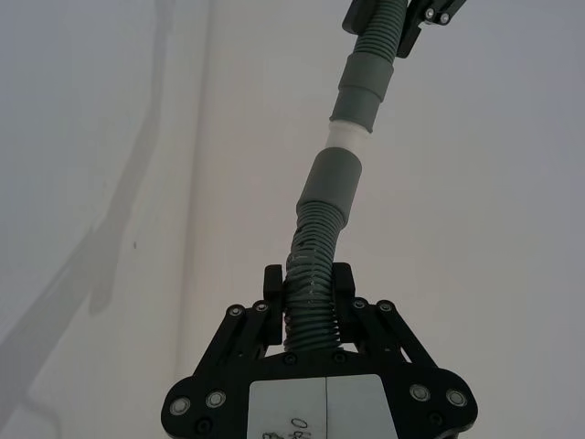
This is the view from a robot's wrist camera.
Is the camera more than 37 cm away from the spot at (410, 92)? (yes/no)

yes

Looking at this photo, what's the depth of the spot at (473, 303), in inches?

21.6

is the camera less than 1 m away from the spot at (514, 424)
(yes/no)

yes

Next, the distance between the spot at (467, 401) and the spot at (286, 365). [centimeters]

5.4

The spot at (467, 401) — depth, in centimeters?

10.3

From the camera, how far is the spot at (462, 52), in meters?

0.530

